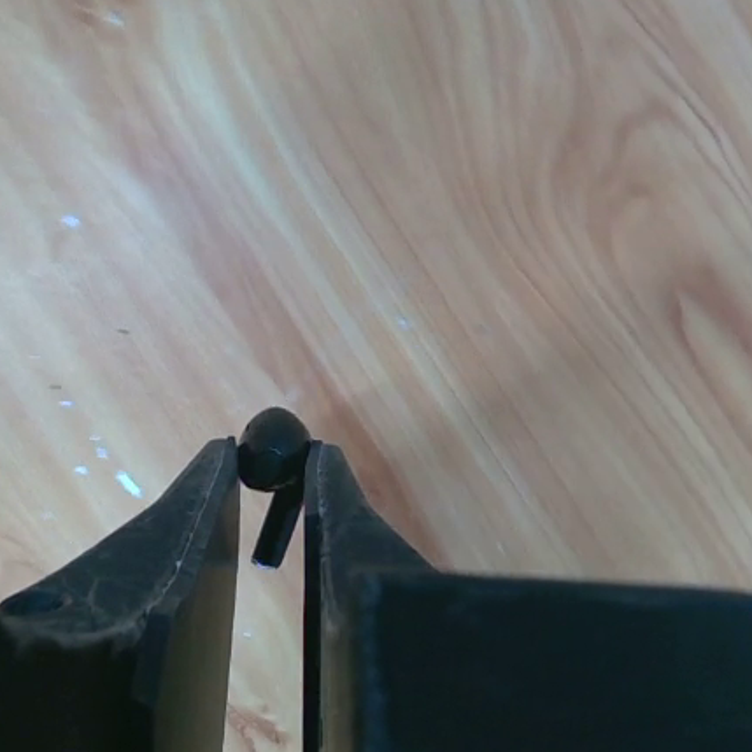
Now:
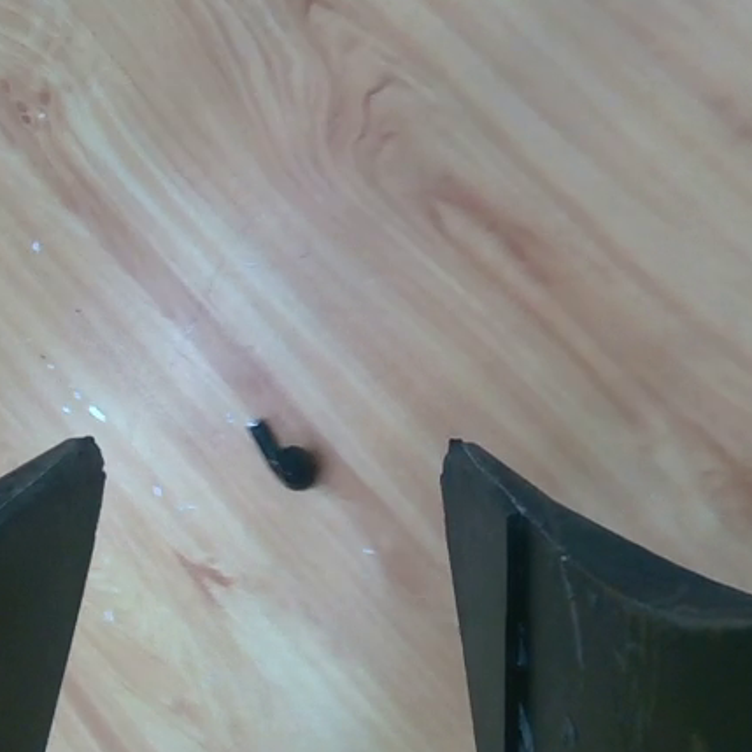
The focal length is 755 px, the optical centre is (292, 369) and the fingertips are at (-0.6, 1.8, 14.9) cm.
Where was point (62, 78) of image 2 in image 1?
out of view
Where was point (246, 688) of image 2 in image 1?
out of view
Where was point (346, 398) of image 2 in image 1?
[501, 533]
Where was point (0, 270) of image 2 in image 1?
[5, 244]
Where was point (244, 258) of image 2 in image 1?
[396, 312]
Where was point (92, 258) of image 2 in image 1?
[160, 260]
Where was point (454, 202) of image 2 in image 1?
[707, 304]
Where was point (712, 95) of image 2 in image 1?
out of view
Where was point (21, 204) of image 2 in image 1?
[58, 150]
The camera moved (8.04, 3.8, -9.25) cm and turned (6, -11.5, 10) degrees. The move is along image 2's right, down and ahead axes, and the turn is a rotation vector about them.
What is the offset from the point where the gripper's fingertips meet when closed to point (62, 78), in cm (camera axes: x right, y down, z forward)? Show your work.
In image 1: out of view, so can't triangulate
Depth by eye ≈ 29.3 cm
Right of the camera = (x - centre x) * depth / focal length = (62 - 292) * 29.3 / 755 = -8.9 cm
Down from the camera = (y - centre y) * depth / focal length = (78 - 369) * 29.3 / 755 = -11.3 cm
From the fingertips = (right, down, depth) - fingertips = (-8.9, -11.3, 29.3) - (-0.6, 1.8, 14.9) = (-8.3, -13.1, 14.4) cm
Between the fingers? no
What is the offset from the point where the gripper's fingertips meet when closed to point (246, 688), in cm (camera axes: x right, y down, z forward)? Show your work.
In image 1: out of view, so can't triangulate
Depth by eye ≈ 28.0 cm
Right of the camera = (x - centre x) * depth / focal length = (246 - 292) * 28.0 / 755 = -1.7 cm
Down from the camera = (y - centre y) * depth / focal length = (688 - 369) * 28.0 / 755 = 11.8 cm
From the fingertips = (right, down, depth) - fingertips = (-1.7, 11.8, 28.0) - (-0.6, 1.8, 14.9) = (-1.1, 10.0, 13.1) cm
Between the fingers? no
